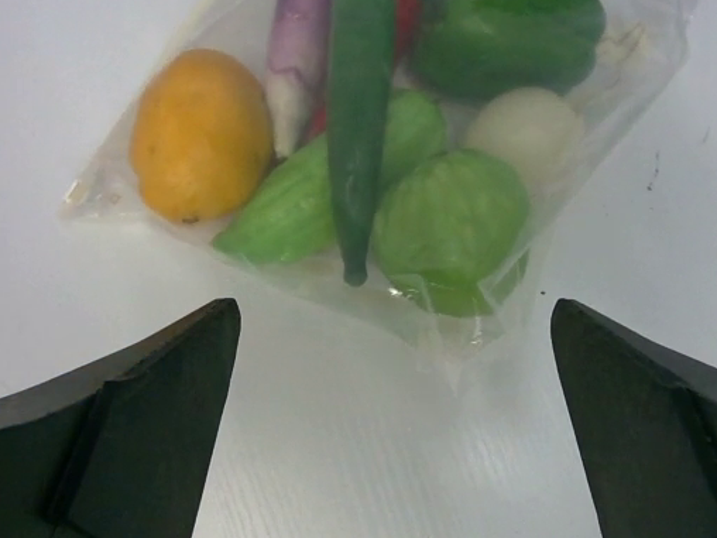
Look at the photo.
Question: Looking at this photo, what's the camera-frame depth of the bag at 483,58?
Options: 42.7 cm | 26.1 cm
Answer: 26.1 cm

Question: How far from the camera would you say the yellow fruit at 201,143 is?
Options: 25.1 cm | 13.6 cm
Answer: 25.1 cm

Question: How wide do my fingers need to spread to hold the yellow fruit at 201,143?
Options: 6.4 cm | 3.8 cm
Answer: 6.4 cm

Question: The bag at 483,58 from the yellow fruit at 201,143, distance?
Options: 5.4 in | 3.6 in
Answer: 5.4 in

